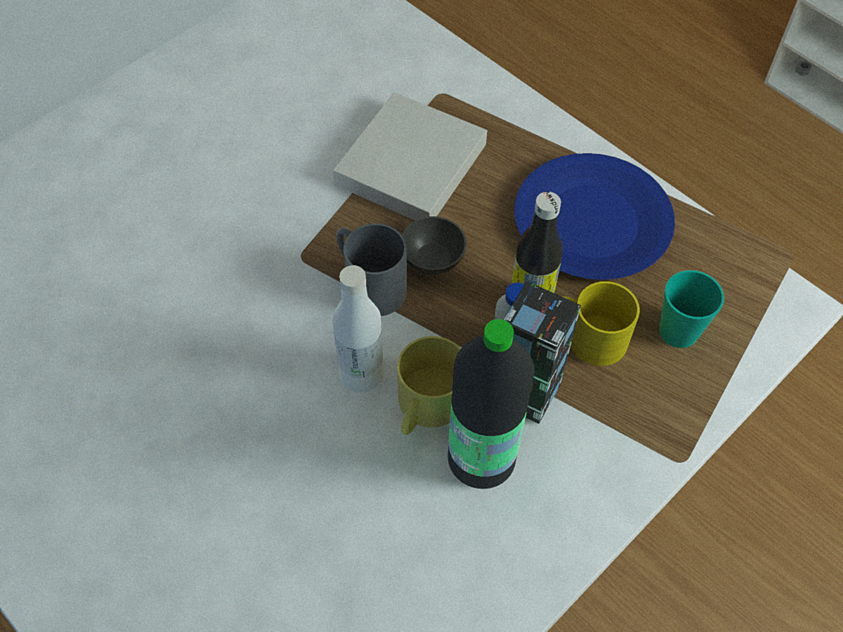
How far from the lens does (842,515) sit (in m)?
2.212

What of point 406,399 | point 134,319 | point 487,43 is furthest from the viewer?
point 487,43

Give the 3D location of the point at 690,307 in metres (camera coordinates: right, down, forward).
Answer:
(0.371, -0.011, 1.377)

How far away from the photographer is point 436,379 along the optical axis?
4.396 feet

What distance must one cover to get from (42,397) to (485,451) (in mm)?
603

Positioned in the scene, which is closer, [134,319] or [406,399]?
[406,399]

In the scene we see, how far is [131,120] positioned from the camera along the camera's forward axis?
5.225ft

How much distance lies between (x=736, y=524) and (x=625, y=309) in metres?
1.059

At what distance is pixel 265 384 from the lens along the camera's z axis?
1339 mm

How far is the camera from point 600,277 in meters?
1.409

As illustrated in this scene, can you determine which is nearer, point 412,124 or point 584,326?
point 584,326

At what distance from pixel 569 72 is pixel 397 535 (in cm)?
203.3

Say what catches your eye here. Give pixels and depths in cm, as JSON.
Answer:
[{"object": "box", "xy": [410, 158], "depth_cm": 150.6}, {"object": "bowl", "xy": [434, 244], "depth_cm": 145.8}]

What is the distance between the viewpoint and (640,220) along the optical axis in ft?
4.865

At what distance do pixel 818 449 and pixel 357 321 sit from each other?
4.952 feet

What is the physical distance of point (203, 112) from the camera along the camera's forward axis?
1603 mm

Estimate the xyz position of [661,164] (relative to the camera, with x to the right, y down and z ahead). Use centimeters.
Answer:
(66.3, -41.8, 275.3)

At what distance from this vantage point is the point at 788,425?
7.643 ft
